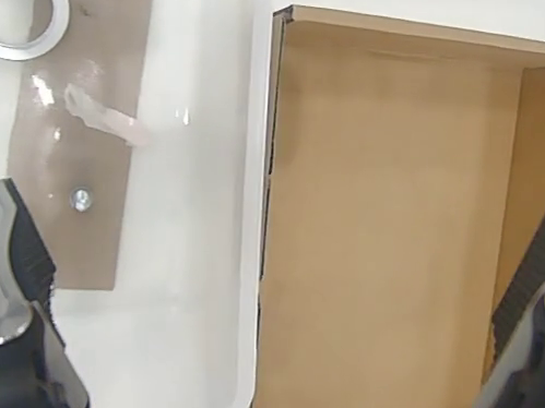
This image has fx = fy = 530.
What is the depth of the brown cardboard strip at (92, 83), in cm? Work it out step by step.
Actual size ≈ 6.0 cm
Opposite edges: (21, 73), (140, 90)
Apparent size = √((140 - 21)² + (90 - 73)²) = 120 px
Depth = focal length · actual size / apparent size = 530 · 6.0 / 120 = 26.5 cm
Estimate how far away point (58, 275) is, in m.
0.278
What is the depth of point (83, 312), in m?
0.285
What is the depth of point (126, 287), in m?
0.291
